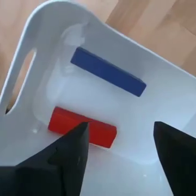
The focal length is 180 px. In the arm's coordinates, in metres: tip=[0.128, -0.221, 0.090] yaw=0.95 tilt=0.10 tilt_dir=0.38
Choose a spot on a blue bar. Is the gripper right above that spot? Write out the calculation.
Blue bar: pixel (107, 71)
Going straight down, the gripper lands at: (105, 83)
Gap right in the image ≈ 0.002 m
Gap up in the image ≈ 0.016 m
Image right, in the arm's axes = (cos(yaw), sin(yaw)) = (cos(0.95), sin(0.95)) = (0.582, 0.813)
Image up, in the arm's axes = (-sin(yaw), cos(yaw)) = (-0.813, 0.582)
Move = gap right * image right + gap up * image up = 0.002 * (0.582, 0.813) + 0.016 * (-0.813, 0.582) = (-0.012, 0.011) m
Target = tip + move = (0.128, -0.221) + (-0.012, 0.011) = (0.116, -0.210) m
Length of the move = sqrt((-0.012)^2 + 0.011^2) = 0.016 m
Lined up (within 0.02 m)? 0.016 < 0.02, so yes
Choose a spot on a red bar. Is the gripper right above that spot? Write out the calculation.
Red bar: pixel (64, 120)
Going straight down, the gripper lands at: (105, 83)
Gap right in the image ≈ -0.047 m
Gap up in the image ≈ -0.036 m
Image right, in the arm's axes = (cos(yaw), sin(yaw)) = (cos(0.95), sin(0.95)) = (0.582, 0.813)
Image up, in the arm's axes = (-sin(yaw), cos(yaw)) = (-0.813, 0.582)
Move = gap right * image right + gap up * image up = -0.047 * (0.582, 0.813) + (-0.036) * (-0.813, 0.582) = (0.002, -0.059) m
Target = tip + move = (0.128, -0.221) + (0.002, -0.059) = (0.130, -0.280) m
Length of the move = sqrt(0.002^2 + (-0.059)^2) = 0.059 m
Lined up (within 0.02 m)? 0.059 >= 0.02, so no
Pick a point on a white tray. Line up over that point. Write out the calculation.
White tray: pixel (184, 114)
Going straight down, the gripper lands at: (105, 83)
Gap right in the image ≈ 0.096 m
Gap up in the image ≈ -0.041 m
Image right, in the arm's axes = (cos(yaw), sin(yaw)) = (cos(0.95), sin(0.95)) = (0.582, 0.813)
Image up, in the arm's axes = (-sin(yaw), cos(yaw)) = (-0.813, 0.582)
Move = gap right * image right + gap up * image up = 0.096 * (0.582, 0.813) + (-0.041) * (-0.813, 0.582) = (0.089, 0.054) m
Target = tip + move = (0.128, -0.221) + (0.089, 0.054) = (0.217, -0.167) m
Length of the move = sqrt(0.089^2 + 0.054^2) = 0.104 m
Already lined up (within 0.02 m)? 0.104 >= 0.02, so no
